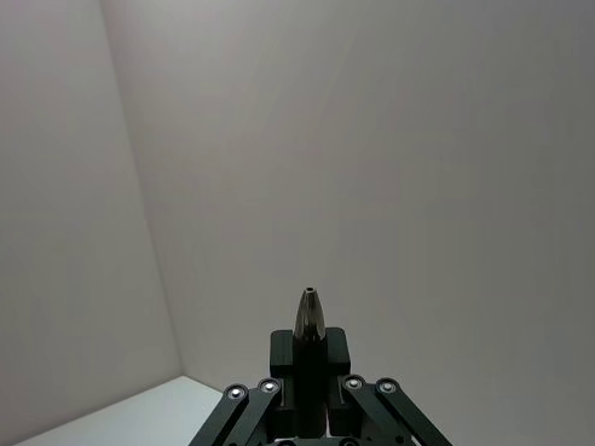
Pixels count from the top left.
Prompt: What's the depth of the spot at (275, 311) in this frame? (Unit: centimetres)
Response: 64.3 centimetres

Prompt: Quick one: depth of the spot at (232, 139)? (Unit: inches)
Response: 24.8 inches

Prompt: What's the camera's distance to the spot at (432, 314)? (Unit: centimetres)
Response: 43.0 centimetres

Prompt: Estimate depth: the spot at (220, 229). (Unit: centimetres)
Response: 71.4 centimetres

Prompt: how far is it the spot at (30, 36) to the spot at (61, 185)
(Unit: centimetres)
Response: 26.8 centimetres

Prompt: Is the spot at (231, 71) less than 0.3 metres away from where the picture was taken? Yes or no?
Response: no

